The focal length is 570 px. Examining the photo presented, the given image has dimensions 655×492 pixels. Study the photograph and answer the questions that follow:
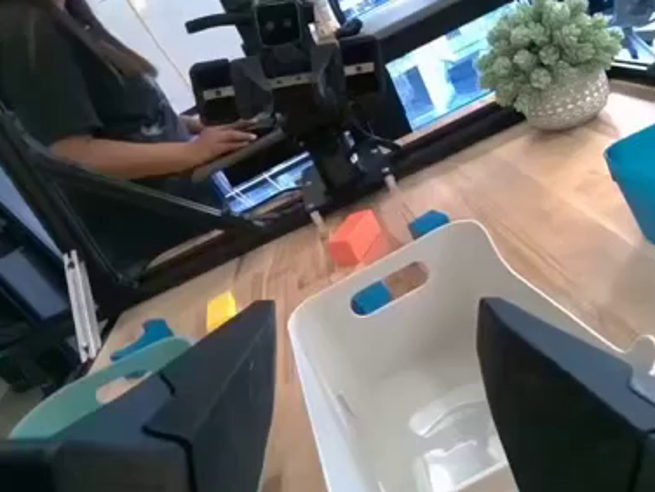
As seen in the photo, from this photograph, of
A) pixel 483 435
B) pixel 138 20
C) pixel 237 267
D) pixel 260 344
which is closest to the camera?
pixel 260 344

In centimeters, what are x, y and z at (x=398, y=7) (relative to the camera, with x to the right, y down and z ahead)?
(16.0, -53.8, 125.7)

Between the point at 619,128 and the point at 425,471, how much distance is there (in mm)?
437

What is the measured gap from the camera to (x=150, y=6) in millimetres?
3127

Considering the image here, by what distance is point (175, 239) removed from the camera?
87.4 centimetres

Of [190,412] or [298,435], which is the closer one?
[190,412]

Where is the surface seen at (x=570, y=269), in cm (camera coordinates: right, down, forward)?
(17.9, 1.7, 41.6)

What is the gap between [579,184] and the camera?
51.8 centimetres

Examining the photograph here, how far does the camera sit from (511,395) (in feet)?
0.293

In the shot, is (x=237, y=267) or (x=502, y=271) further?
(x=237, y=267)

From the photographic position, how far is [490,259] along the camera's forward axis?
359mm

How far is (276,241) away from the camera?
759mm

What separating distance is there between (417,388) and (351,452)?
76 millimetres

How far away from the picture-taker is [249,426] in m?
0.085

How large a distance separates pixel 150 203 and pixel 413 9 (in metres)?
0.672

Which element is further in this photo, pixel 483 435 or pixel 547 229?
pixel 547 229

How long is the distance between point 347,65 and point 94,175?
14.82 inches

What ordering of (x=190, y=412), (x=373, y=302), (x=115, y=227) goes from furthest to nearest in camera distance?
(x=115, y=227) > (x=373, y=302) > (x=190, y=412)

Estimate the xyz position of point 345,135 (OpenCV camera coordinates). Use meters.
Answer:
(0.024, -0.147, 0.745)

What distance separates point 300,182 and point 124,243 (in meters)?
0.277

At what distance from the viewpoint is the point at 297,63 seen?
55.0 cm

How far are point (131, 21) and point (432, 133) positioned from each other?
292.9 cm

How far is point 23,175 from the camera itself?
702 mm
